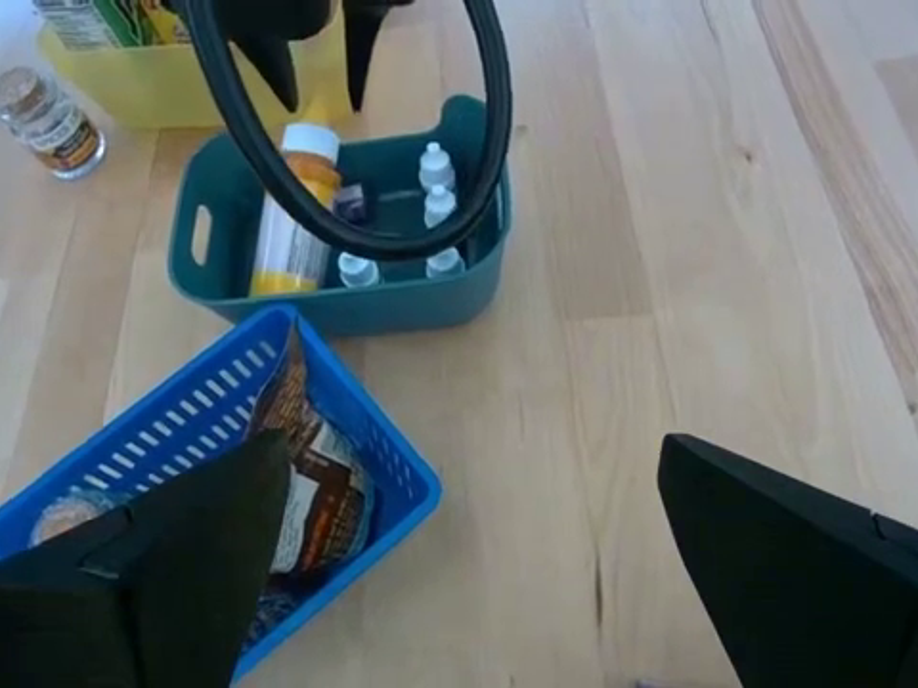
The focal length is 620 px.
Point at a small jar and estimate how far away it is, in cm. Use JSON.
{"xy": [46, 121], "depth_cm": 36.7}
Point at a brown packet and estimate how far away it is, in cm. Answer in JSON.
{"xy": [329, 503], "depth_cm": 24.1}
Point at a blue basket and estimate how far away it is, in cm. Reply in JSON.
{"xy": [182, 427], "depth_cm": 27.4}
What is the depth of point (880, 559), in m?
0.063
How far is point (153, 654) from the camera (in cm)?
6.4
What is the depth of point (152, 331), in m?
0.340
